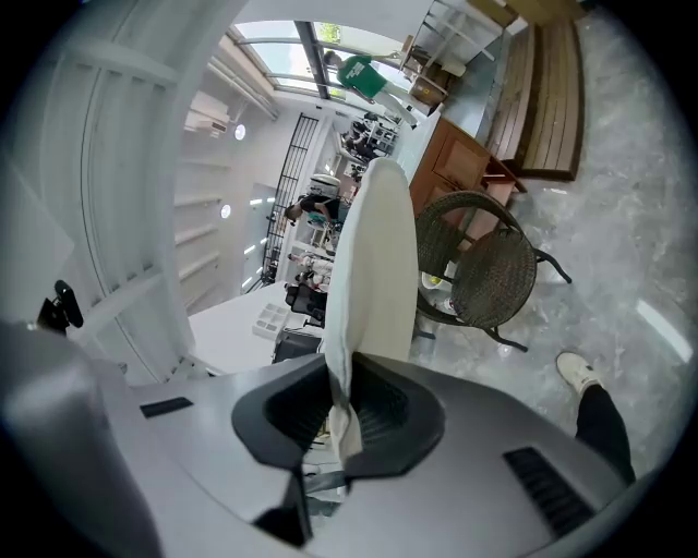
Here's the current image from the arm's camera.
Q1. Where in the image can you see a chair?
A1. [492, 273]

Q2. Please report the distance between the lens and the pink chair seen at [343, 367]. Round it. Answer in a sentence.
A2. I can't spot any pink chair.

